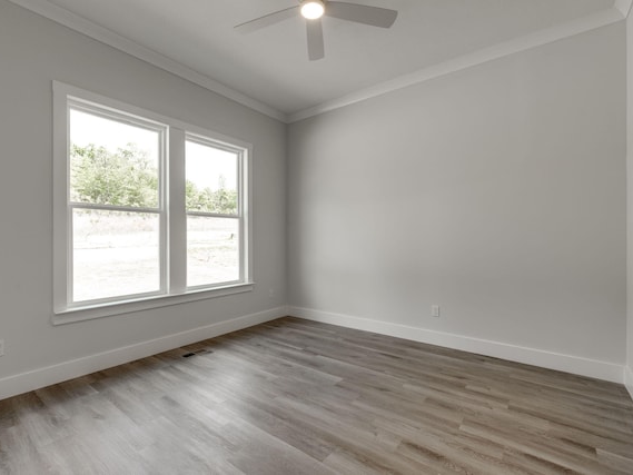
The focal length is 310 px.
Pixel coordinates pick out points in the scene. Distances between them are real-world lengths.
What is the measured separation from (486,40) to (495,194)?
4.70ft

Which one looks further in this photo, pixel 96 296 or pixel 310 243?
pixel 310 243

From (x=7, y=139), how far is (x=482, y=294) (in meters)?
4.26

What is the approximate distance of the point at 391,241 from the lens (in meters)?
3.81

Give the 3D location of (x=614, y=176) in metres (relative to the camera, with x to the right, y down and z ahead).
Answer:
(2.40, -0.49, 2.64)

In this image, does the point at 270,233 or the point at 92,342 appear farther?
the point at 270,233

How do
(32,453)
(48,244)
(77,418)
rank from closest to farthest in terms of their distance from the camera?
(32,453), (77,418), (48,244)

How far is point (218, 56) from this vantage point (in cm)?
320

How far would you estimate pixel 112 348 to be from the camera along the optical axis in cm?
282

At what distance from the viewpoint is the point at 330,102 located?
4.27 meters

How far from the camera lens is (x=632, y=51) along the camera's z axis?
2.47 meters

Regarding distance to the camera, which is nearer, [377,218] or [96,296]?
[96,296]

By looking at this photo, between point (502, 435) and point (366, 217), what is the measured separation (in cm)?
258

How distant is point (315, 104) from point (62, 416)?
13.8ft

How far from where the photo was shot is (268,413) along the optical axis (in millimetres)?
2093

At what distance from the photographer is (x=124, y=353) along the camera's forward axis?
2.88 meters

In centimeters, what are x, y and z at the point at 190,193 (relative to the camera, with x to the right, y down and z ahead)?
(-146, -51, 358)

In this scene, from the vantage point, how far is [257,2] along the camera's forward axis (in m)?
2.46

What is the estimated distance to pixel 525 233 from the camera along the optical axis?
118 inches

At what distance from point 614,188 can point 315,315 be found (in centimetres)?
339

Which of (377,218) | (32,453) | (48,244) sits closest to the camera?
(32,453)

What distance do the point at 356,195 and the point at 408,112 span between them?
1126 millimetres

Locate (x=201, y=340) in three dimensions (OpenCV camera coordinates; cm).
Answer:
(-131, 118, 354)
